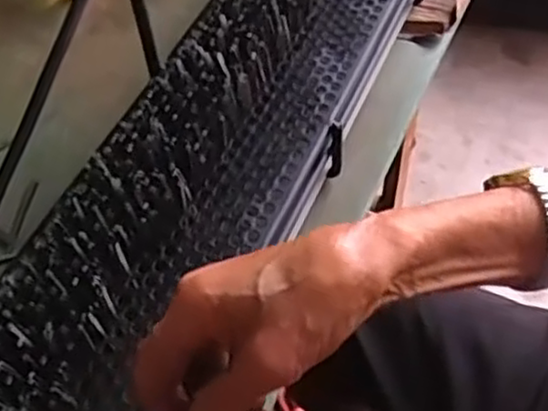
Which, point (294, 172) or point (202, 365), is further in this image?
point (294, 172)

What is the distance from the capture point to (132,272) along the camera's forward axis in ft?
1.476

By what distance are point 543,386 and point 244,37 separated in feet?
1.101

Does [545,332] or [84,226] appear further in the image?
[545,332]

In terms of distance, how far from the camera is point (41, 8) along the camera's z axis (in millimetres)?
701

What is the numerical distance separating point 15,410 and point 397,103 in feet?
1.250

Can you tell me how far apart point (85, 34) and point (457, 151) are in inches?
33.75

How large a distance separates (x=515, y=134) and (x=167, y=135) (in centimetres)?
107.7

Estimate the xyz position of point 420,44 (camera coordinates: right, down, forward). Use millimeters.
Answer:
(135, -149, 654)

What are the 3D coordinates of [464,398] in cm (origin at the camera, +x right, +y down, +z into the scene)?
(14.1, 14.2, 54.9)

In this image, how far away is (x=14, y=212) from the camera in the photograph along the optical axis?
0.558 metres

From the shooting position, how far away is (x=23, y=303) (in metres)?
0.418

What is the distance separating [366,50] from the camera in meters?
0.553

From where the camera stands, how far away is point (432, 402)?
0.556 meters

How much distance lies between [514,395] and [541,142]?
0.954 meters

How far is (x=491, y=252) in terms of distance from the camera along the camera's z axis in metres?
0.357

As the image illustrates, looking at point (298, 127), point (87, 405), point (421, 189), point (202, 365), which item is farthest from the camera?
point (421, 189)

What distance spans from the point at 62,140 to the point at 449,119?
3.310 ft

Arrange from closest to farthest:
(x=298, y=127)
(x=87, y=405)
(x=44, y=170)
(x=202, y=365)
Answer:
(x=202, y=365)
(x=87, y=405)
(x=298, y=127)
(x=44, y=170)

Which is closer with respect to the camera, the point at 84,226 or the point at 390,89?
the point at 84,226

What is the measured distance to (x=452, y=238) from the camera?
0.343m

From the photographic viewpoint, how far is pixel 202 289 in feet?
1.065

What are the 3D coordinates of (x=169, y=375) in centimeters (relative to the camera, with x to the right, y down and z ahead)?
(-4.8, 7.8, 34.0)
